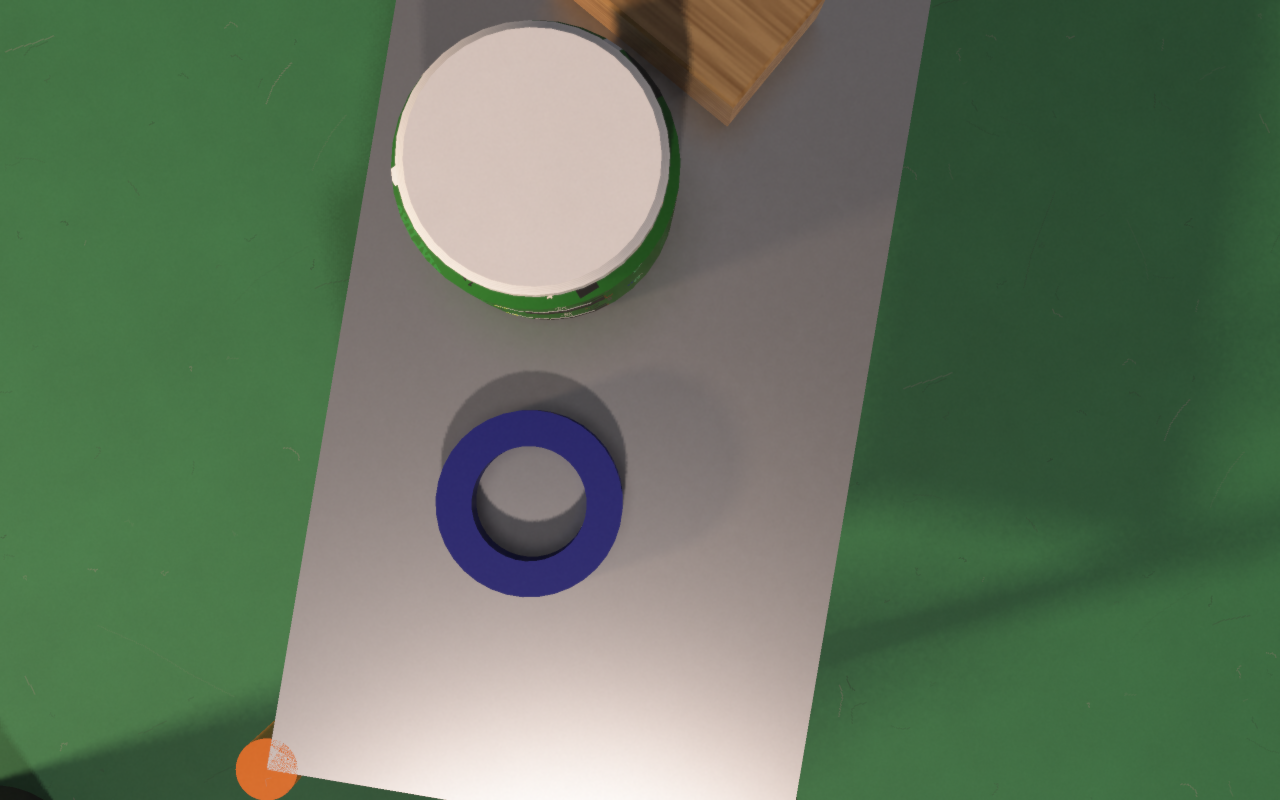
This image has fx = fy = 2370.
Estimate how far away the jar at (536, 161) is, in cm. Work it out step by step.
Actual size ~ 7.2 cm
Endpoints: (500, 309), (571, 25)
Size in the image = sqrt((571 - 500)**2 + (309 - 25)**2) = 293 px
Distance from the camera = focal length * actual size / size in the image = 2370 * 7.2 / 293 = 58.2 cm
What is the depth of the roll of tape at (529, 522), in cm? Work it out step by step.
Actual size ~ 5.2 cm
Endpoints: (529, 410), (529, 596)
Size in the image = 596 - 410 = 186 px
Distance from the camera = focal length * actual size / size in the image = 2370 * 5.2 / 186 = 66.3 cm
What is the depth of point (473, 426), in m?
0.678
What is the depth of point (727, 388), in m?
0.678
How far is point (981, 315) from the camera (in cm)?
110.3
